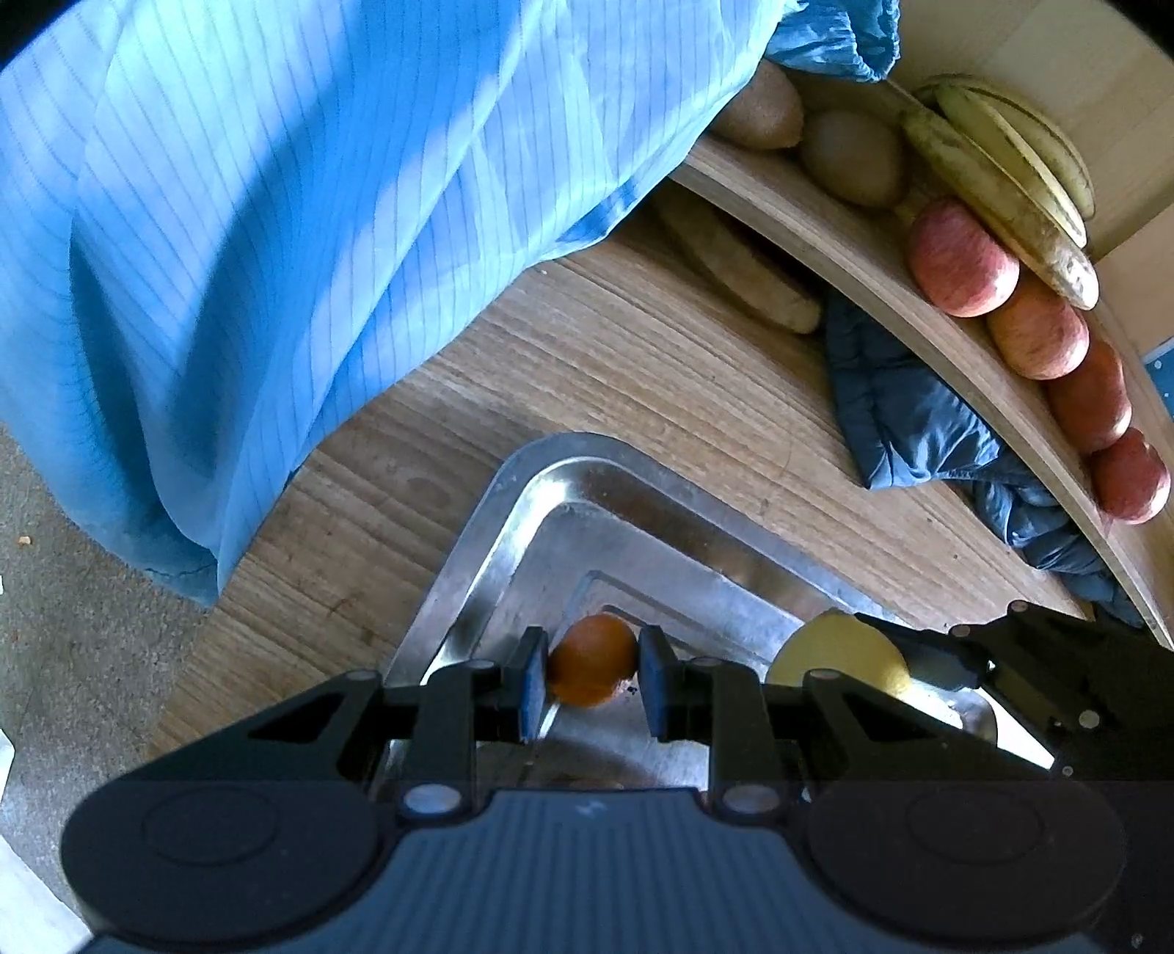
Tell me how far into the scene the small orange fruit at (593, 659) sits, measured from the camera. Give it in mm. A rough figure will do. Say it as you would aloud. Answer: one hundred forty-two millimetres
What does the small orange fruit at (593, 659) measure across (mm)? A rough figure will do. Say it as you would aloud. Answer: twenty-one millimetres
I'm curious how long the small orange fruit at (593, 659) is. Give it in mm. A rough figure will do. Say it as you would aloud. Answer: thirty millimetres
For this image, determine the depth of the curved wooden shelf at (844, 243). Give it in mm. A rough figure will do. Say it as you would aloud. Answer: two hundred fourteen millimetres
